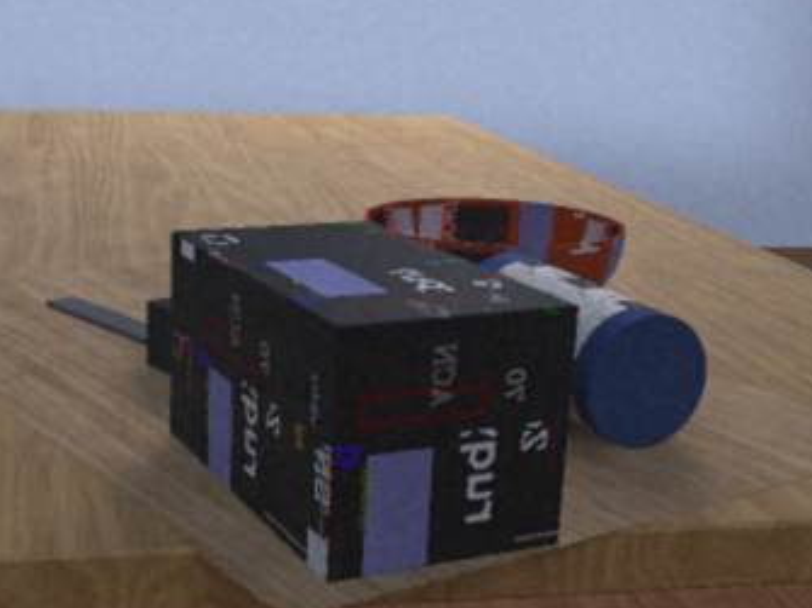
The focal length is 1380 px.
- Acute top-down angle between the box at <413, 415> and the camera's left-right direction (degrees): 62
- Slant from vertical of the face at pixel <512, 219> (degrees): 8
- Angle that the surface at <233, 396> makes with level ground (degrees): 90
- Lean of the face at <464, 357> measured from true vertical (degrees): 0
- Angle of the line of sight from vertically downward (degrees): 76
